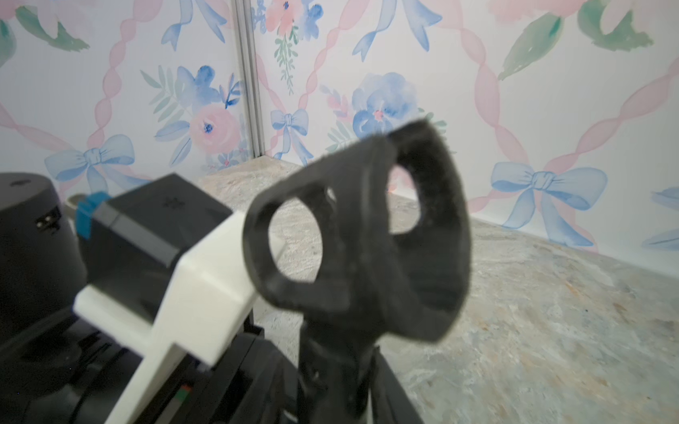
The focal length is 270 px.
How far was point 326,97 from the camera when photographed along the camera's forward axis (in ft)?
2.077

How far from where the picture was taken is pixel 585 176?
0.424 metres

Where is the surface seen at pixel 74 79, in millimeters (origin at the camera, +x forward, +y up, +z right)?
(454, 218, -465)

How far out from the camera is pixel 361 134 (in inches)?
24.13

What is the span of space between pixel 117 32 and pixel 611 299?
86.6cm

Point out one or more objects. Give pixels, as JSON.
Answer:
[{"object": "rod", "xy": [332, 357]}]

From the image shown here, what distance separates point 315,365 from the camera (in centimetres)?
7.4

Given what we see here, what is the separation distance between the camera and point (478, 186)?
0.513m

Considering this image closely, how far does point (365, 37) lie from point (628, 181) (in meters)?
0.479

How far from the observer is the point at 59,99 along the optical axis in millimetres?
445

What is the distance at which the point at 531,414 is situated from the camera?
0.229 meters

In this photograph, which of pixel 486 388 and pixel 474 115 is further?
pixel 474 115

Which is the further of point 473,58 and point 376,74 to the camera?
point 376,74

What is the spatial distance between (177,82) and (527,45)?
67.2 centimetres

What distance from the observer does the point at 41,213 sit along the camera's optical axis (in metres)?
0.104

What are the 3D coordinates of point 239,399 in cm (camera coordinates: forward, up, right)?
(11.8, -7.7, -4.5)

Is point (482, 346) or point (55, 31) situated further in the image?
point (55, 31)

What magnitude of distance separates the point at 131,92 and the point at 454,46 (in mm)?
618
